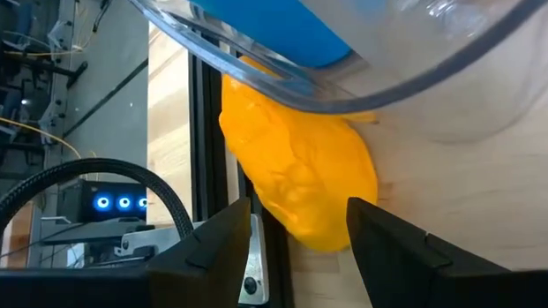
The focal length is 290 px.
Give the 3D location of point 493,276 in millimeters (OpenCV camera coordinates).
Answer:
(34, 19, 44)

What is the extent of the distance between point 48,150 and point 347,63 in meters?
5.425

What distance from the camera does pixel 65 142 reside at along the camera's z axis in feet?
14.626

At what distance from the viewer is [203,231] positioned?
2.94 inches

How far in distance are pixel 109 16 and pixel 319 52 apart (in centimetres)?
463.2

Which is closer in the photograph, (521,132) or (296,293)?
(521,132)

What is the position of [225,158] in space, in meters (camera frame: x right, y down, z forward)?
(-0.039, 0.004, 0.228)

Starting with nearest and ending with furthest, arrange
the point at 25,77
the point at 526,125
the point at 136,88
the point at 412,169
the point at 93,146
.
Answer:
the point at 526,125 → the point at 412,169 → the point at 136,88 → the point at 93,146 → the point at 25,77

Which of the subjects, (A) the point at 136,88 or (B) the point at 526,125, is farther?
(A) the point at 136,88

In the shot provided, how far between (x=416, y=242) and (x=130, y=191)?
2321 millimetres

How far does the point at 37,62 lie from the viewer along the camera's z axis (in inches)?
165.17

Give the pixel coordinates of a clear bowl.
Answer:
[413,76]

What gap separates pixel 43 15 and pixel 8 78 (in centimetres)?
127.0

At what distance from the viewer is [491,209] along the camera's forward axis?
116 millimetres

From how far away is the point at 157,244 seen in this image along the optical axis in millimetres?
241

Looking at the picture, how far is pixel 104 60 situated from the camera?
3.719 meters

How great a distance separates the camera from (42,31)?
441.6cm

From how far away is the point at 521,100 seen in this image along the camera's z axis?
4.50 inches
